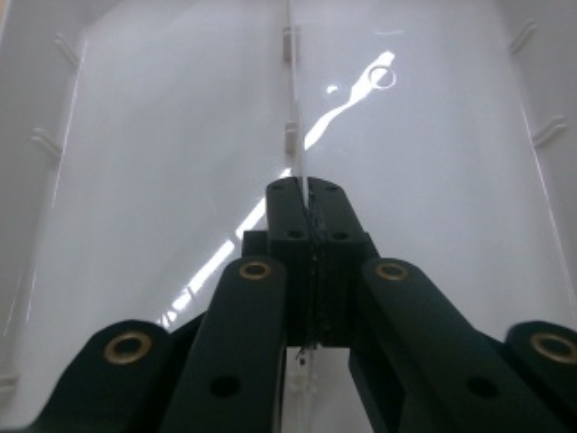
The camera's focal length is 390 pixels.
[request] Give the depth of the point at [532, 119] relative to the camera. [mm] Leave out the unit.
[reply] 189
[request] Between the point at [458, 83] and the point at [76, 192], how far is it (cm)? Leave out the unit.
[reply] 19.7
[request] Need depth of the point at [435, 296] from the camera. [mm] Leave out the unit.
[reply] 73
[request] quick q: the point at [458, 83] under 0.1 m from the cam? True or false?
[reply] False
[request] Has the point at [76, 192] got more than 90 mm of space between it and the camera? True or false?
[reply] True
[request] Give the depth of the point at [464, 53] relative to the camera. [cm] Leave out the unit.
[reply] 20.4
